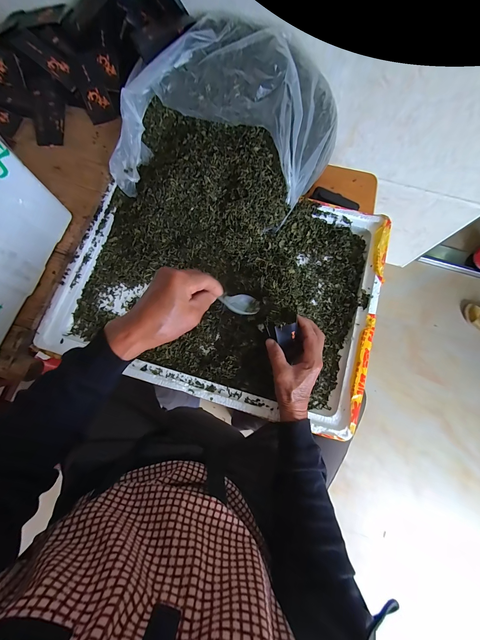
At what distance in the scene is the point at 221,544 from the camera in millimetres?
279

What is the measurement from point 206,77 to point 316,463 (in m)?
0.72

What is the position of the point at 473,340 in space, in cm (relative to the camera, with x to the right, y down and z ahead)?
(93.0, 8.1, 99.7)

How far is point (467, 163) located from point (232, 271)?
644 millimetres

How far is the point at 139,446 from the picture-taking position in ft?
1.45

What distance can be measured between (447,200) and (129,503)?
3.307 feet

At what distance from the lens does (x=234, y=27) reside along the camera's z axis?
47.0cm

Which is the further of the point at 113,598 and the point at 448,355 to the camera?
the point at 448,355

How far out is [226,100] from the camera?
0.49 m

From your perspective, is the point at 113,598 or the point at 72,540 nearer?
the point at 113,598

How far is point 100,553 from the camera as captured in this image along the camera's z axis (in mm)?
233

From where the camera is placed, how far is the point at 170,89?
1.644ft

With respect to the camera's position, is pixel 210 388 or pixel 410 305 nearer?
pixel 210 388

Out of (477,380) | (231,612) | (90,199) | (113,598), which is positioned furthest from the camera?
(477,380)

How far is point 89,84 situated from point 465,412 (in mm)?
1578

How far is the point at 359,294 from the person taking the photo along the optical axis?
0.50 m

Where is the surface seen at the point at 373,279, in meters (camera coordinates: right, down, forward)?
(0.261, -0.079, 0.491)

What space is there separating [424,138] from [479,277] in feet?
2.39

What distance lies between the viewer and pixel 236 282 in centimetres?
49.8

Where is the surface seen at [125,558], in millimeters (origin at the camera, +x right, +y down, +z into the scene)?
(-104, 215, 226)

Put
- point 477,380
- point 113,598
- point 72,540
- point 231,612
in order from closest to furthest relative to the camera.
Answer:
point 113,598, point 231,612, point 72,540, point 477,380

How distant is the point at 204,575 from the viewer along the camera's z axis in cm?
24.5

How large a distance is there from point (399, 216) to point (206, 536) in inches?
37.97
